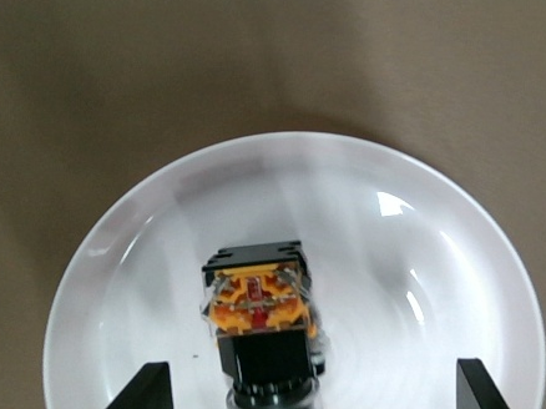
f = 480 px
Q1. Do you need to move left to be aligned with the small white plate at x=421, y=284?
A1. No

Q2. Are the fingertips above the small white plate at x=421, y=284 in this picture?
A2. No

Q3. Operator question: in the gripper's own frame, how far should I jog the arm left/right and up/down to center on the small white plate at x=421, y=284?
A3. Right 0.041 m and up 0.020 m

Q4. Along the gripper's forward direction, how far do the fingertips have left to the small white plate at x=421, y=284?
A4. Roughly 0.028 m

